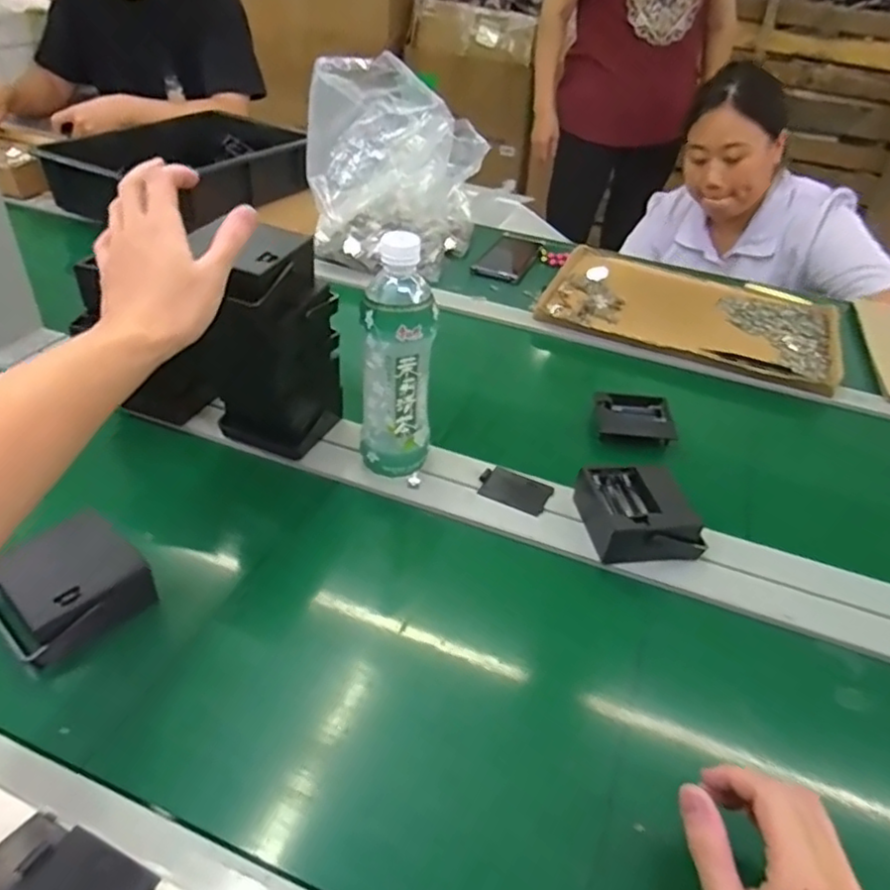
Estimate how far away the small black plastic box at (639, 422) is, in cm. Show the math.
Opposite edges: (592, 414), (674, 423)
Actual span: about 9.1 cm
Span in the image = sqrt((674 - 592)^2 + (423 - 414)^2) = 82 px
Focal length: about 660 px
Distance from the camera = focal length * actual span / span in the image = 660 * 9.1 / 82 = 73.2 cm
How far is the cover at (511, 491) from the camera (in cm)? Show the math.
Opposite edges: (479, 478), (547, 502)
Actual span: about 6.8 cm
Span in the image = sqrt((547 - 479)^2 + (502 - 478)^2) = 72 px
Distance from the camera = focal length * actual span / span in the image = 660 * 6.8 / 72 = 62.3 cm
